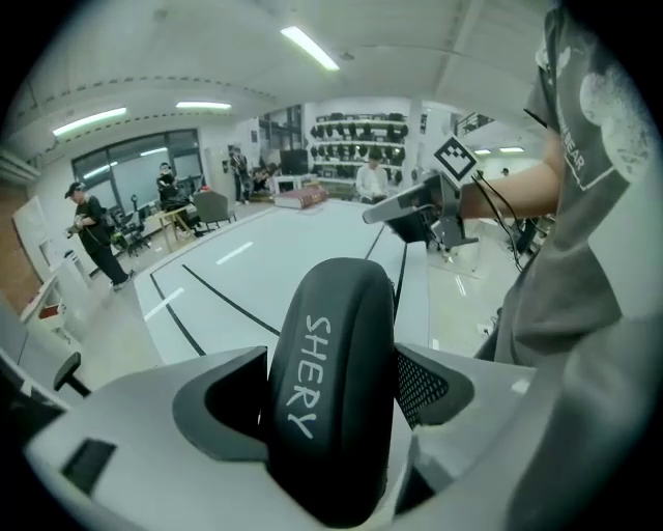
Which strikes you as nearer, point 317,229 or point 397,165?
point 317,229

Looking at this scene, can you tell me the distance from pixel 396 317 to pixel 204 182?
244.06 inches

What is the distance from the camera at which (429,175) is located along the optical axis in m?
0.18

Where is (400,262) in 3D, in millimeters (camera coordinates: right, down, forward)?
(144, -7, 310)

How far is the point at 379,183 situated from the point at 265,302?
252.2 cm

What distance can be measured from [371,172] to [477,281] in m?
2.06

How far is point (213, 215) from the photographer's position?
1658 millimetres

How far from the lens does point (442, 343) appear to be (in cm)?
92.3

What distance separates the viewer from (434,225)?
212mm

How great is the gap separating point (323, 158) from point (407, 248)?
11.970 feet

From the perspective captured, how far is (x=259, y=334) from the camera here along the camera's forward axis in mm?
174

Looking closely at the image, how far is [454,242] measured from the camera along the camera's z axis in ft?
0.68

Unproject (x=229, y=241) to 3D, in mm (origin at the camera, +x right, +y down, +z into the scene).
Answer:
(-279, -69, 383)

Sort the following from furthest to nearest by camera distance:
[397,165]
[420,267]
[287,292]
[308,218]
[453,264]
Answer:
1. [397,165]
2. [453,264]
3. [308,218]
4. [420,267]
5. [287,292]

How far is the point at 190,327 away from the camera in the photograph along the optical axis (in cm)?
16.8

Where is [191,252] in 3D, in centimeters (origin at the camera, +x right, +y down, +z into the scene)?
(-37.1, -3.7, 33.3)

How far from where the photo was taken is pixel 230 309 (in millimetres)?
202

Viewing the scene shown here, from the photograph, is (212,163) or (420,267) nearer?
(420,267)

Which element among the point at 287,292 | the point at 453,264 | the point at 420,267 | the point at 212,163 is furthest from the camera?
the point at 212,163

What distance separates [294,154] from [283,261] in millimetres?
3102

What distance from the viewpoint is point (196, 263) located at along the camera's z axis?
11.53 inches

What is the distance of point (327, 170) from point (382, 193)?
1.71 metres

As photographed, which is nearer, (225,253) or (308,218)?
(225,253)
